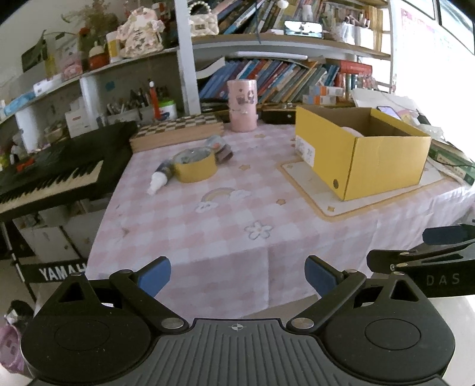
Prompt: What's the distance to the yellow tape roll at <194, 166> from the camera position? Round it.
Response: 43 centimetres

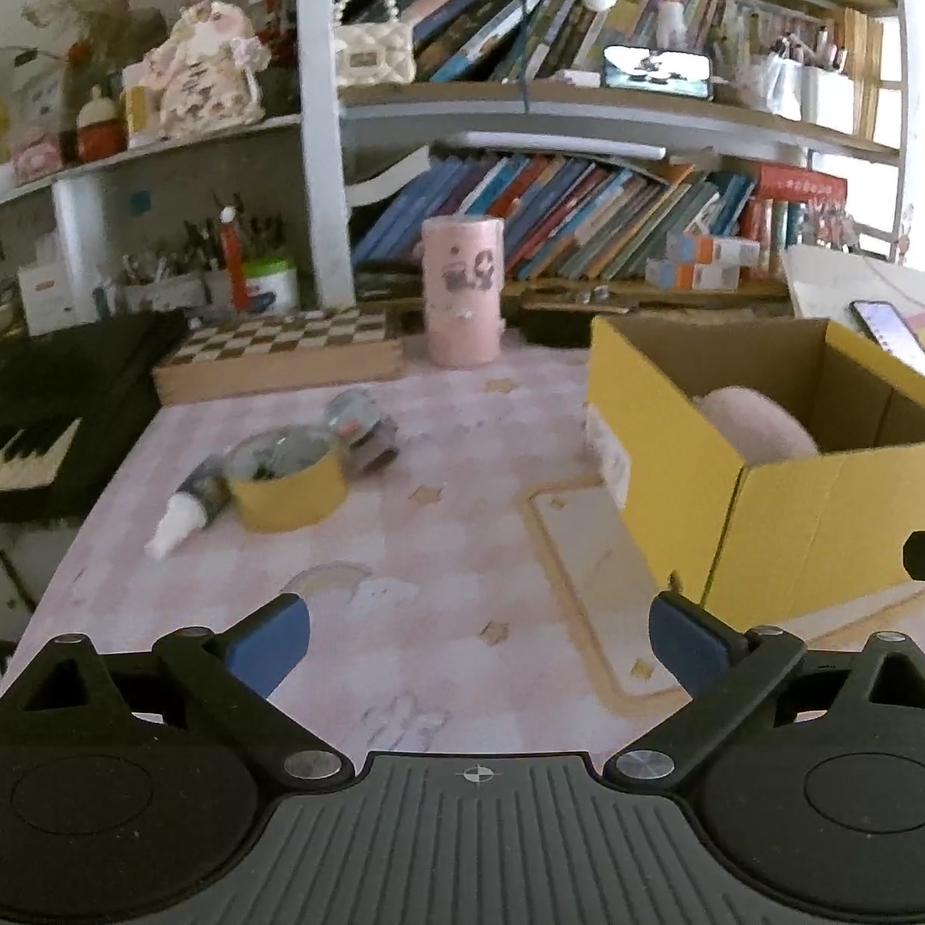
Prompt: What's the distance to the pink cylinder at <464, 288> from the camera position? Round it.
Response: 59 centimetres

